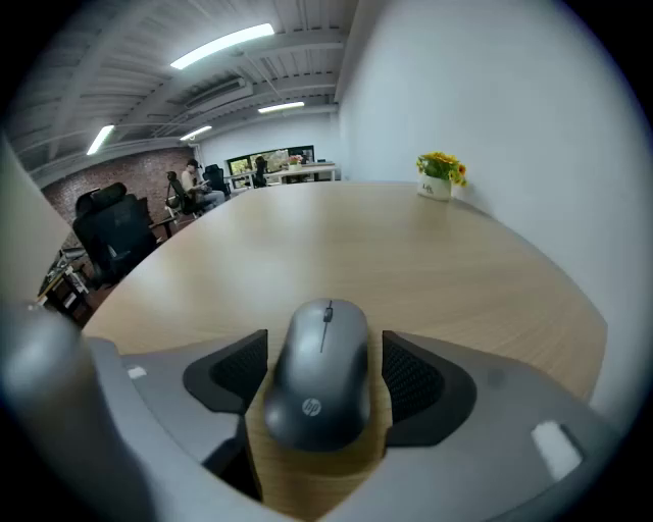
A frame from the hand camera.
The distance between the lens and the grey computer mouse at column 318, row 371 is 7 cm.
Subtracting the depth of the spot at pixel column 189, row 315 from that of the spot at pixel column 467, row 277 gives 2 cm.
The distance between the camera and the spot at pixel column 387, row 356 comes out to 8 cm.
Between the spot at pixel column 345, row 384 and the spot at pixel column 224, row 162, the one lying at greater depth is the spot at pixel column 224, row 162.
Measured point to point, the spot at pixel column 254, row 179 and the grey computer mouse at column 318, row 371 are 628 cm apart.
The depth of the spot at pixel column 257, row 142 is 464 cm.
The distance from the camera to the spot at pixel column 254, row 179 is 496 cm.
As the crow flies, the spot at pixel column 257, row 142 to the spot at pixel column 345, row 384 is 685 cm.
